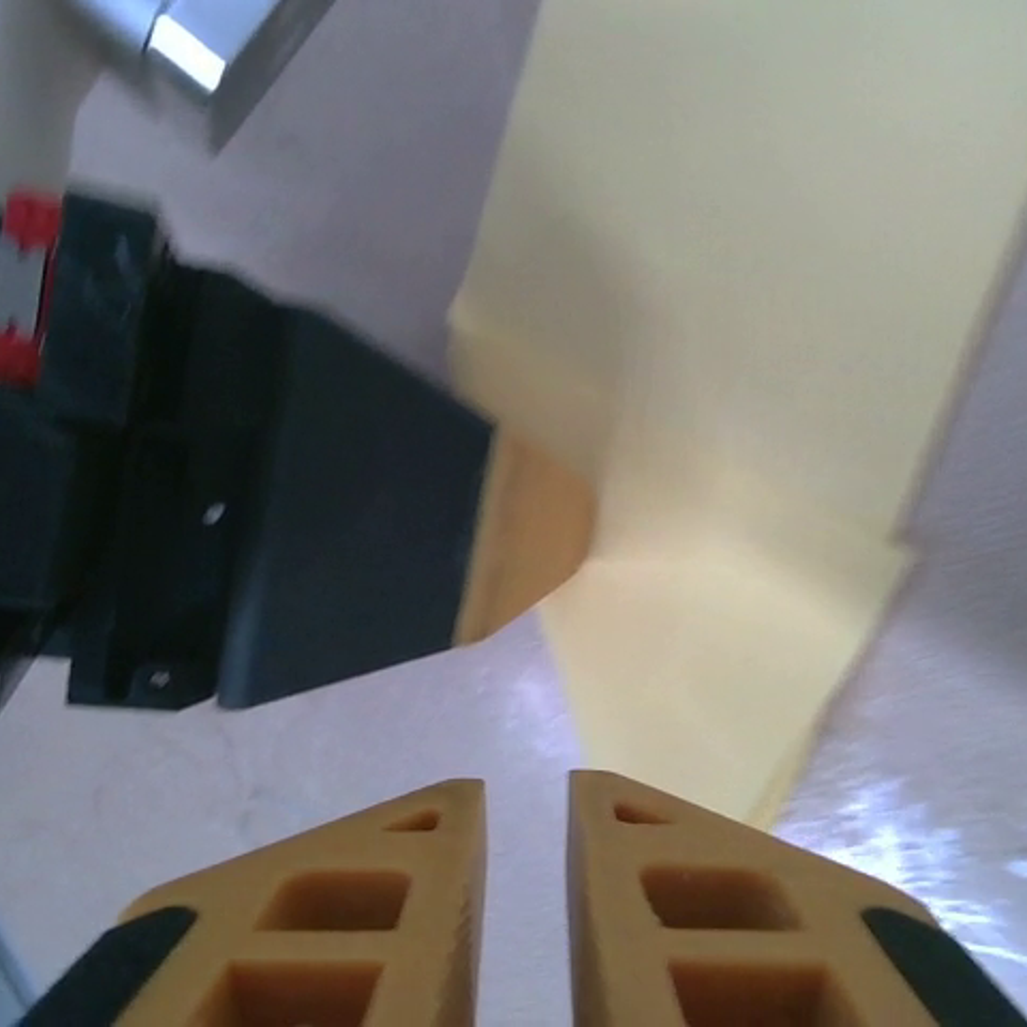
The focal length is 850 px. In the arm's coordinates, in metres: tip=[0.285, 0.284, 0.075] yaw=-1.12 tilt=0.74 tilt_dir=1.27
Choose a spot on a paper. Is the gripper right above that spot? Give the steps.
Paper: pixel (762, 322)
Spot straight below the gripper: (735, 705)
Error right in the picture ≈ 0.005 m
Error up in the picture ≈ 0.066 m
Picture right, in the arm's axes = (cos(yaw), sin(yaw)) = (cos(-1.12), sin(-1.12)) = (0.436, -0.900)
Picture up, in the arm's axes = (-sin(yaw), cos(yaw)) = (0.900, 0.436)
Move = error right × picture right + error up × picture up = 0.005 × (0.436, -0.900) + 0.066 × (0.900, 0.436) = (0.062, 0.024) m
New position = tip + move = (0.285, 0.284) + (0.062, 0.024) = (0.347, 0.308) m
Length of the move = √(0.062² + 0.024²) = 0.066 m
Lined up (within 0.02 m)? 0.066 ≥ 0.02, so no
